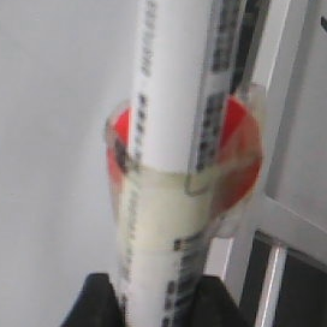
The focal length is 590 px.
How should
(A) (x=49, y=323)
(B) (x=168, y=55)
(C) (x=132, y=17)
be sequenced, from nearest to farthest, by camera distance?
(B) (x=168, y=55)
(A) (x=49, y=323)
(C) (x=132, y=17)

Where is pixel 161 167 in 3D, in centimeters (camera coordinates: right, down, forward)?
(0.0, 0.1, 9.7)

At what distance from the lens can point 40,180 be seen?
0.734 ft

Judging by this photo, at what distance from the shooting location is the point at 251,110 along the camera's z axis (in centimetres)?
11.1

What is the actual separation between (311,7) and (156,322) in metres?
0.306

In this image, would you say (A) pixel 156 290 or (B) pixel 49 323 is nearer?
(A) pixel 156 290

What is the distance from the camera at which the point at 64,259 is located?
23.2 cm

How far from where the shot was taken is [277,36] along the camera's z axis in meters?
0.333

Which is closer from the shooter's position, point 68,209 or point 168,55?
point 168,55

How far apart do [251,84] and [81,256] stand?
0.135 meters

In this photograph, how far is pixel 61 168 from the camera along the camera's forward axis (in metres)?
0.230

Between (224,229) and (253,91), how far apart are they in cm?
18.3

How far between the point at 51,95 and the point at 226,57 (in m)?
0.146

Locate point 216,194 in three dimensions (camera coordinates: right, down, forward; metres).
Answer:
(0.010, 0.006, 0.107)

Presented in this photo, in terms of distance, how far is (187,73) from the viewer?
0.088 meters

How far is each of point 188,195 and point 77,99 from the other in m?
0.144

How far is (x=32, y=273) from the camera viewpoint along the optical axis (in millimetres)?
221

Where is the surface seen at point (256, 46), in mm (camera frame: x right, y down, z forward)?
(52, -66, 332)

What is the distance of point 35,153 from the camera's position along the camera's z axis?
8.75 inches

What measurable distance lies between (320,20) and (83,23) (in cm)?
20.2

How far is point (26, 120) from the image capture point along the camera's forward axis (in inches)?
8.63

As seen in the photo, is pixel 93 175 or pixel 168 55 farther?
pixel 93 175

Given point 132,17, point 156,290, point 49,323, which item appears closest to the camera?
point 156,290
